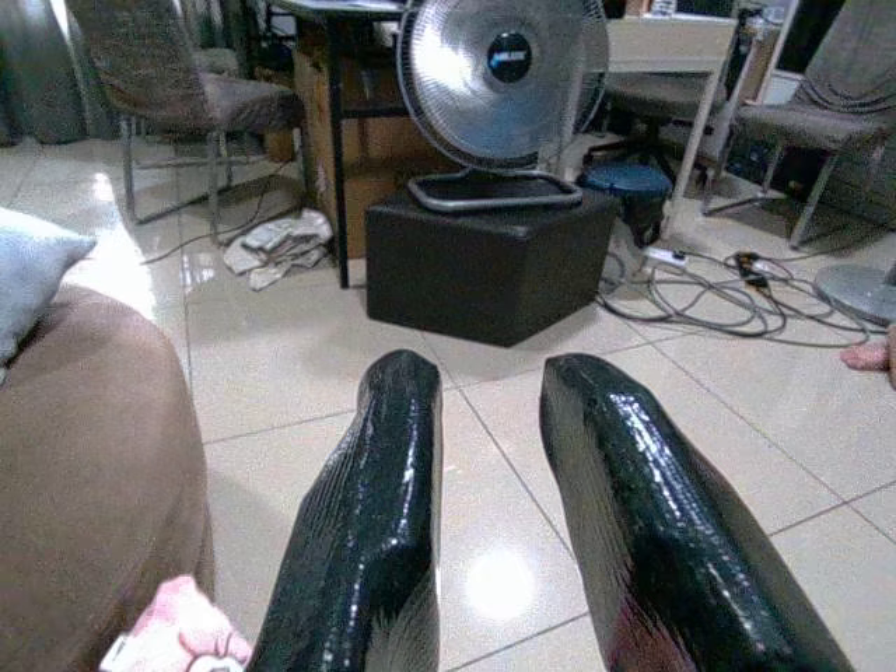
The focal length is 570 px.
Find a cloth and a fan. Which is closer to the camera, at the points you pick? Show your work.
Cloth: at (182, 633), depth ≈ 47.5 cm
Fan: at (499, 76), depth ≈ 108.9 cm
Compare the depths: 47.5 < 108.9
Answer: cloth
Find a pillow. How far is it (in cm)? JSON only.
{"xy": [38, 251], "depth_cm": 62.3}
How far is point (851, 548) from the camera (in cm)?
88.9
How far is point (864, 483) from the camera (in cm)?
99.0
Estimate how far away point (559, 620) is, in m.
0.79
